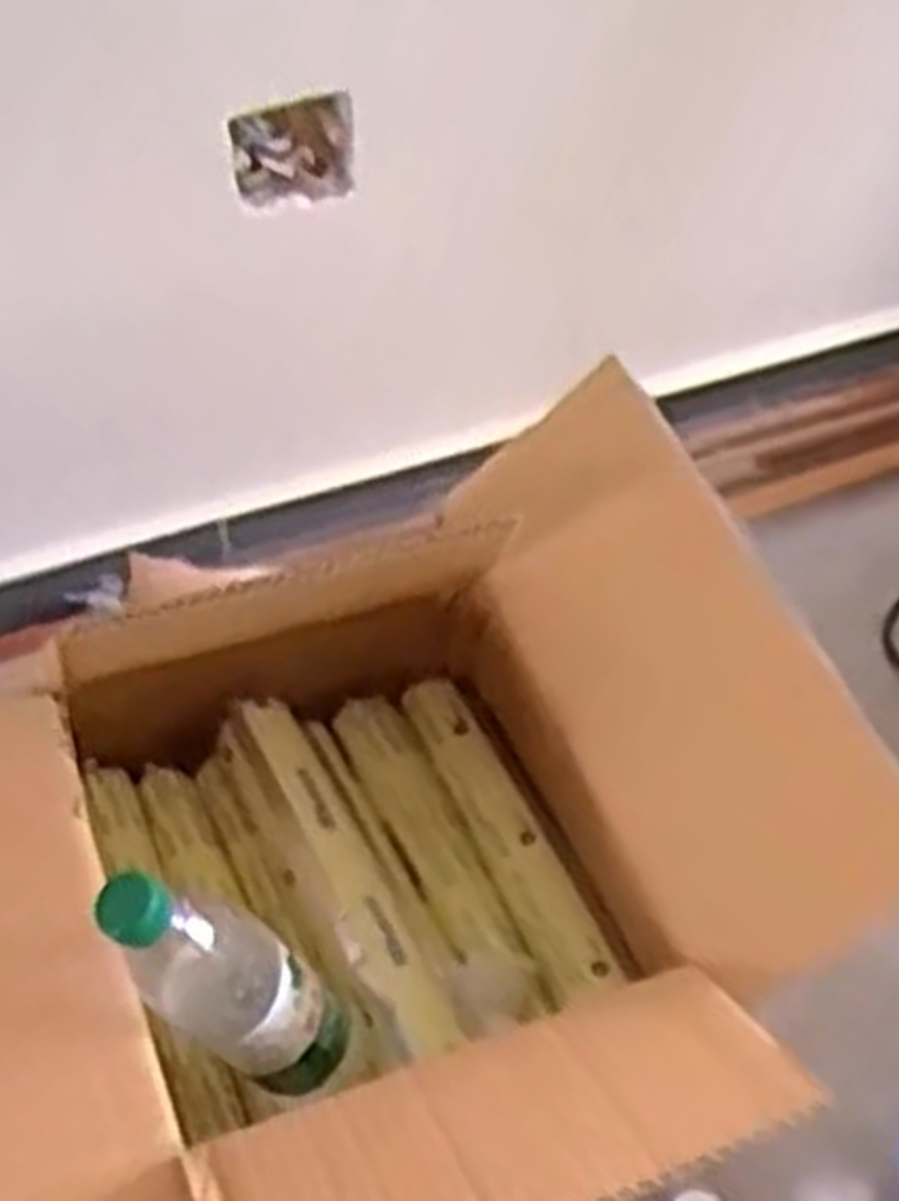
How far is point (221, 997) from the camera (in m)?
0.757
